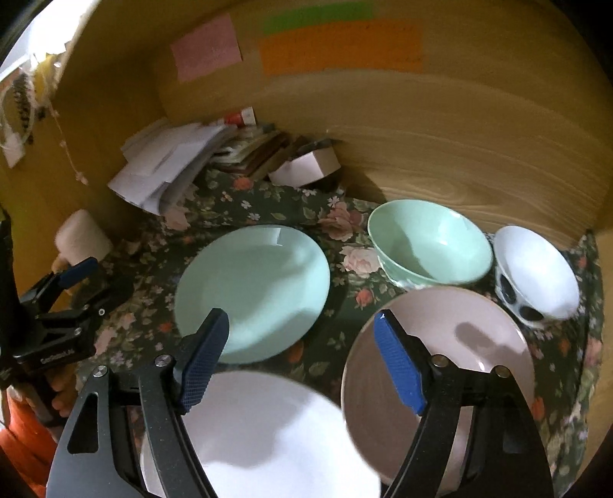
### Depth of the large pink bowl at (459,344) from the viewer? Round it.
around 16 cm

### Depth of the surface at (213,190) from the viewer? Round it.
around 27 cm

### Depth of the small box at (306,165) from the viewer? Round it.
around 26 cm

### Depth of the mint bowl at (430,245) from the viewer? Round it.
around 27 cm

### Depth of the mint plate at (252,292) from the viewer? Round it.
around 26 cm

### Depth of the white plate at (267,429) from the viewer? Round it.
around 15 cm

